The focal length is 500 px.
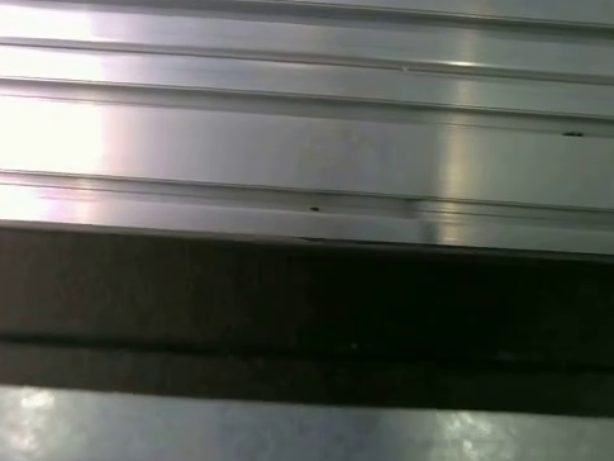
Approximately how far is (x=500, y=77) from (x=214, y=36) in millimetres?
125

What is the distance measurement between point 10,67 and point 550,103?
234 mm

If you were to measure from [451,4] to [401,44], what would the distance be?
0.027 m

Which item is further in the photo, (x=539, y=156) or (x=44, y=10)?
(x=539, y=156)

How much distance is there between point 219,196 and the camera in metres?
0.225

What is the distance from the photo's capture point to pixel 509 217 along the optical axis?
9.23 inches

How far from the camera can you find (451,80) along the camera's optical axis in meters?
0.219

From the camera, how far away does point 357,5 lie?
21.0 cm

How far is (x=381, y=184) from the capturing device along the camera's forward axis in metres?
0.228

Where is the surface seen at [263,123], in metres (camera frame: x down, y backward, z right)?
(-0.047, -0.220, -0.019)

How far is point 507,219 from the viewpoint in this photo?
235 millimetres

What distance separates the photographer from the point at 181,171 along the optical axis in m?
0.220

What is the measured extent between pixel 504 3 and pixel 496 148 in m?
0.062

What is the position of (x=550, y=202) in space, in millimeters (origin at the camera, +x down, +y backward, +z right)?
(-13, -233, 109)

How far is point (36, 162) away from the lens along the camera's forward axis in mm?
211

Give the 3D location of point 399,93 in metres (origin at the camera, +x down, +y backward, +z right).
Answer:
(-0.060, -0.219, 0.040)

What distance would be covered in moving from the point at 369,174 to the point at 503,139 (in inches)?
2.41

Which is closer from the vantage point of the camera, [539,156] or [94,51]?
[94,51]

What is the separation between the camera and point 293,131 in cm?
22.1

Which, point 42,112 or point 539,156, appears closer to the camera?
point 42,112

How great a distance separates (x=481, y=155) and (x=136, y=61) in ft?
0.515
